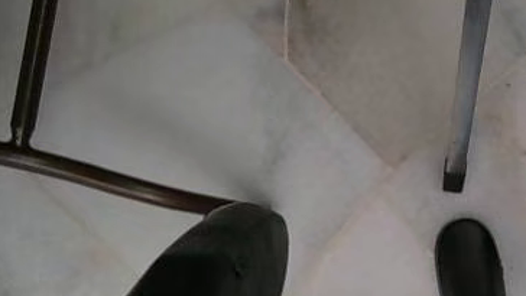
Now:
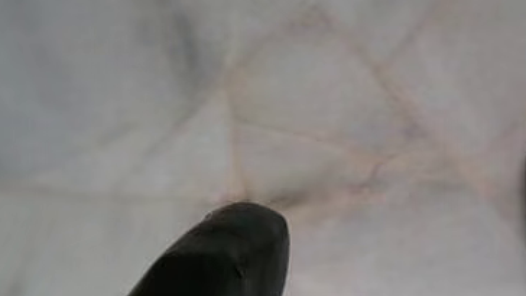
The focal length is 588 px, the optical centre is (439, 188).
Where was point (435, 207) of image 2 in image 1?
out of view
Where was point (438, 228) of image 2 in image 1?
out of view
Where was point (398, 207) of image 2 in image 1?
out of view
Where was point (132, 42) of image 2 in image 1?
out of view
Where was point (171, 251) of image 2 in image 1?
on the gripper
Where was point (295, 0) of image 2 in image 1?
out of view
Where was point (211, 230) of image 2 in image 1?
on the gripper
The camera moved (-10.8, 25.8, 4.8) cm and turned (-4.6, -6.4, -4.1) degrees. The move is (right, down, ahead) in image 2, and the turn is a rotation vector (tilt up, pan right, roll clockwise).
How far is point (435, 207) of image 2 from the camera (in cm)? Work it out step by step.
Same point in image 1: out of view, so can't triangulate
Depth by eye ≈ 65.6 cm
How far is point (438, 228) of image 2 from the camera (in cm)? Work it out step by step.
Same point in image 1: out of view, so can't triangulate
Depth by eye ≈ 65.9 cm
